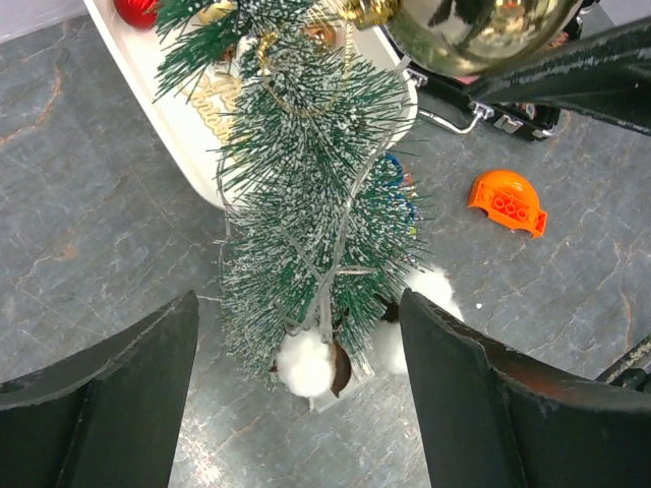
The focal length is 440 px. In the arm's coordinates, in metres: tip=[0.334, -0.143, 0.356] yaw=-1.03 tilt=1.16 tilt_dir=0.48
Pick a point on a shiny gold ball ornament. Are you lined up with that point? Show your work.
Shiny gold ball ornament: pixel (461, 36)
Spot straight below the gripper: (259, 349)
Offset right in the picture ≈ 0.036 m
Offset up in the picture ≈ 0.062 m
Picture right, in the arm's axes = (cos(yaw), sin(yaw)) = (cos(-1.03), sin(-1.03)) = (0.515, -0.857)
Picture up, in the arm's axes = (-sin(yaw), cos(yaw)) = (0.857, 0.515)
Move = offset right × picture right + offset up × picture up = 0.036 × (0.515, -0.857) + 0.062 × (0.857, 0.515) = (0.072, 0.001) m
Goal = tip + move = (0.334, -0.143) + (0.072, 0.001) = (0.406, -0.142) m
Length of the move = √(0.072² + 0.001²) = 0.072 m
Lined up (within 0.02 m)? 0.072 ≥ 0.02, so no
